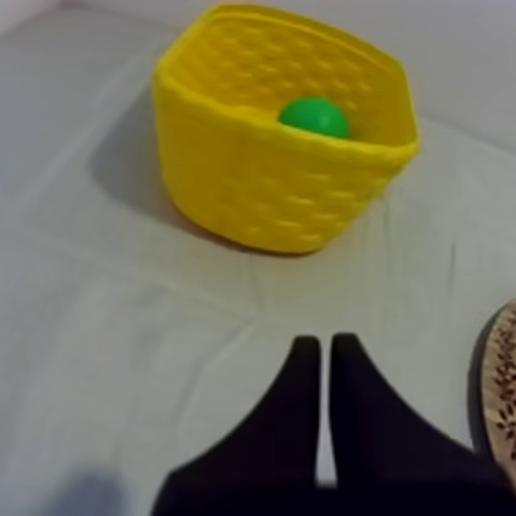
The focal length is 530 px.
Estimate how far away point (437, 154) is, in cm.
61.0
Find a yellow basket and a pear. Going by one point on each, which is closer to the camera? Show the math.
Yellow basket: at (269, 185), depth ≈ 35.2 cm
Pear: at (316, 115), depth ≈ 45.5 cm
Comparison: 35.2 < 45.5
Closer: yellow basket
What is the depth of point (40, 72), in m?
0.488
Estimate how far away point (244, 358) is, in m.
0.339
